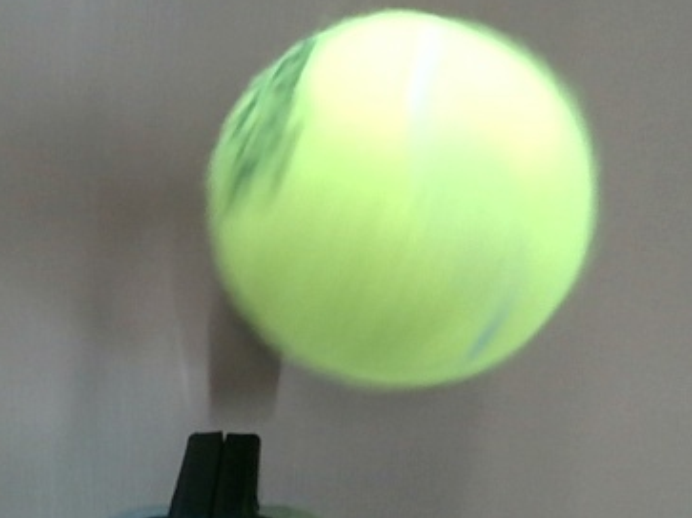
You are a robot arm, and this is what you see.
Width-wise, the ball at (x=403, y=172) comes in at 7.7 cm.
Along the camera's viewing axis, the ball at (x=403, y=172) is 13.4 cm out.
